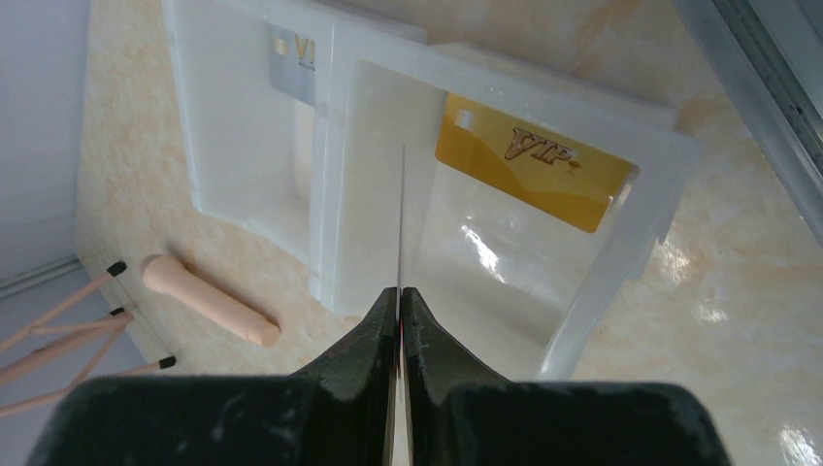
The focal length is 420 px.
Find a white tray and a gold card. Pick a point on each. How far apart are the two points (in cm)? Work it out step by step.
White tray: pixel (330, 146), depth ~ 17.3 cm
Gold card: pixel (529, 165), depth ~ 18.9 cm
Gap across the image ~ 8.7 cm
Depth gap = 18.9 - 17.3 = 1.6 cm
Distance = sqrt(gap across the image**2 + depth gap**2) = sqrt(8.7**2 + 1.6**2) = 8.8 cm
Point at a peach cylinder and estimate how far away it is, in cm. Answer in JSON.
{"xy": [209, 301], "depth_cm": 47.3}
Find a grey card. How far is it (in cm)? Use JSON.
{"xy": [291, 63], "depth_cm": 24.6}
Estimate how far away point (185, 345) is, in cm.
69.6
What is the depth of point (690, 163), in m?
0.10
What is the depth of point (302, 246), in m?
0.29
